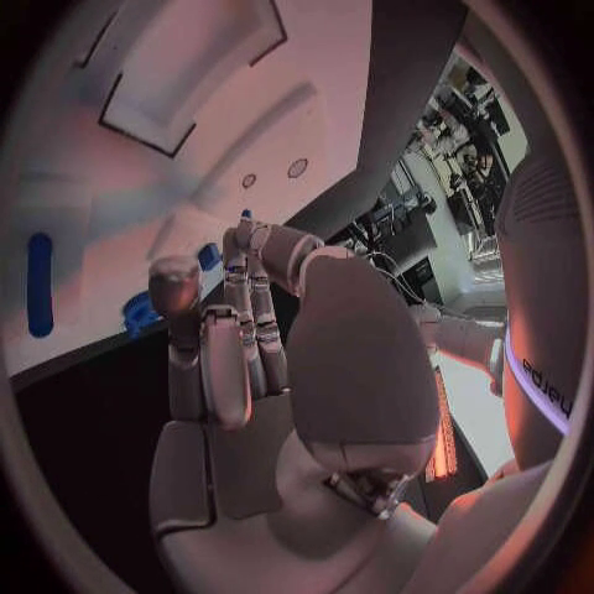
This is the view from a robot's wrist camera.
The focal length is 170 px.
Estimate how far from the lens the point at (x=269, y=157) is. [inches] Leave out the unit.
4.4
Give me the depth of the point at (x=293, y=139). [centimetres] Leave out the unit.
10.8
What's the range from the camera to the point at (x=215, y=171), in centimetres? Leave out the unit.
9.7
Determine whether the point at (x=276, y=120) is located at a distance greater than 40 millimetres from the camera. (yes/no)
yes
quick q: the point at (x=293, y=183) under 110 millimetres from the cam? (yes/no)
no
